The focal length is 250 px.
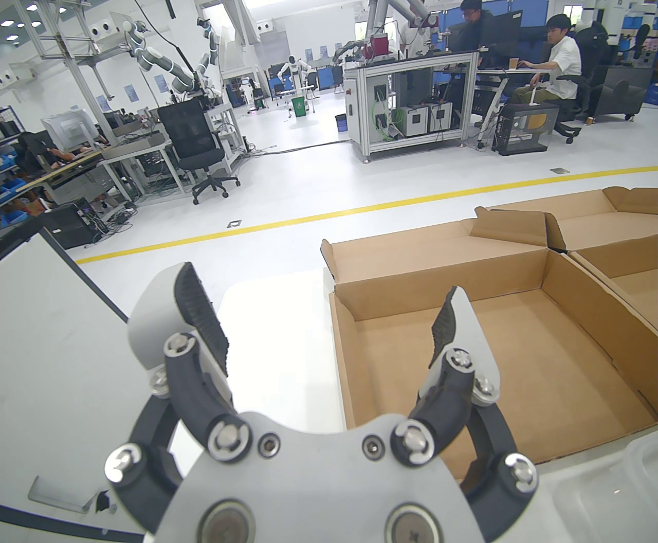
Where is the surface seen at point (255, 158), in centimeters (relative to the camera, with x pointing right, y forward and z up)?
(-101.8, 378.9, 180.7)

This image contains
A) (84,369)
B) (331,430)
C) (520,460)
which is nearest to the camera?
(520,460)

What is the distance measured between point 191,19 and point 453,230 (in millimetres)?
4708

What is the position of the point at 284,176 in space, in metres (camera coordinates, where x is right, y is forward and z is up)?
(-0.436, 2.961, 1.193)

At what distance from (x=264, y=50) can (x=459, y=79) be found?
15.993 feet

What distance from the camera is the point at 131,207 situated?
3.088m

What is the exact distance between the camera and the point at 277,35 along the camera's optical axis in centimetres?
512.7

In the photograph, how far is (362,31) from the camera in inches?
156.87

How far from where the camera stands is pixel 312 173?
2.874 metres

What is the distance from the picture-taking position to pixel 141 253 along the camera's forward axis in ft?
7.153

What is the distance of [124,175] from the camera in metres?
3.257

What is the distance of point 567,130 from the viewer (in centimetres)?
247.0

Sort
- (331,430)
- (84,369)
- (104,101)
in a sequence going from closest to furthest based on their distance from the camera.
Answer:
(331,430) → (84,369) → (104,101)

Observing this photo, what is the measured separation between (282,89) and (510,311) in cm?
738.3

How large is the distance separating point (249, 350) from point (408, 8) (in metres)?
3.664

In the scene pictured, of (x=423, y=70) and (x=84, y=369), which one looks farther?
(x=423, y=70)

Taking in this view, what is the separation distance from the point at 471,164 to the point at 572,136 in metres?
1.307

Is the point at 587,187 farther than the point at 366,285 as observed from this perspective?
Yes

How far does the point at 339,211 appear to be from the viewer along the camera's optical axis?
6.903 ft

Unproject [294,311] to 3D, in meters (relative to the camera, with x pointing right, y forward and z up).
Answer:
(-0.045, 0.423, -0.064)

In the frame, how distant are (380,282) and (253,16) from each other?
24.247 feet

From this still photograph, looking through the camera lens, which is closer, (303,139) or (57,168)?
(57,168)

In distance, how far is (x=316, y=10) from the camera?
4.591 meters
